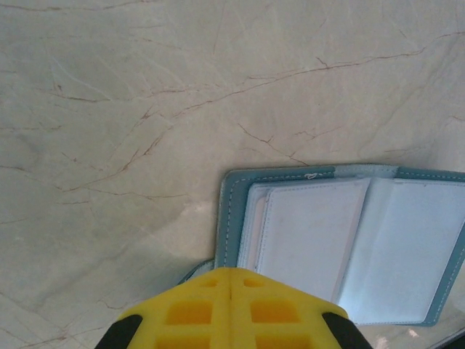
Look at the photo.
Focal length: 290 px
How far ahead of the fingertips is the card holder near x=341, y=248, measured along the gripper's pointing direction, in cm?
~4.7 cm.
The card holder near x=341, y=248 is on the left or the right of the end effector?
Right.
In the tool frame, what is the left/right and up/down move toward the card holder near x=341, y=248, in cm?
Right by 5.8 cm and down by 2.6 cm.
